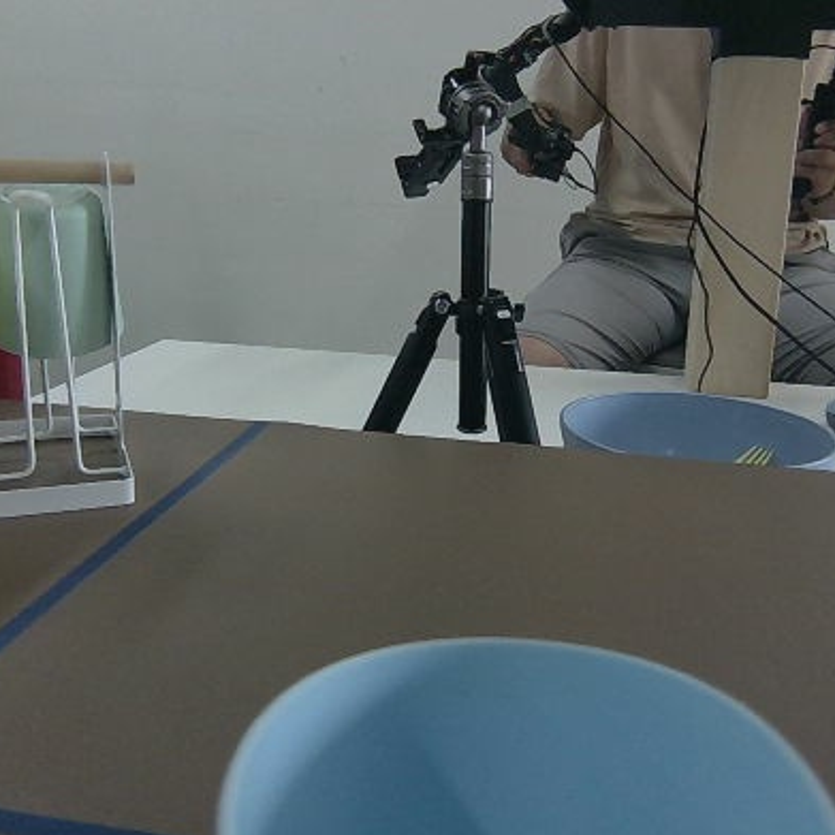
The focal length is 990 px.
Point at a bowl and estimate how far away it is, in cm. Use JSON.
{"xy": [684, 426], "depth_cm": 80.5}
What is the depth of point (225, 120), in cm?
253.9
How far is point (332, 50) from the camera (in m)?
2.460
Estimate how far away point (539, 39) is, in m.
1.296
